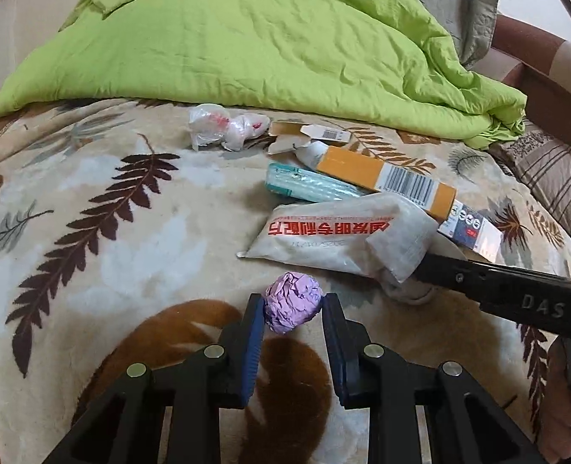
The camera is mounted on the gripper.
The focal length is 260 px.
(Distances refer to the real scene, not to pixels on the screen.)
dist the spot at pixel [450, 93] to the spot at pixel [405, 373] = 24.1 in
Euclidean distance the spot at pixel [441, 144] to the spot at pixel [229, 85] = 16.2 in
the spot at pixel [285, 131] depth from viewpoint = 9.8 in
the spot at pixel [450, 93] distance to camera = 17.3 in
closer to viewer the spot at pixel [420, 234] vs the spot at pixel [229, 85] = the spot at pixel [420, 234]
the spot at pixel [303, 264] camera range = 6.5 in
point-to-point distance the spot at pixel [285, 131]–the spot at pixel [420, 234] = 6.7 in
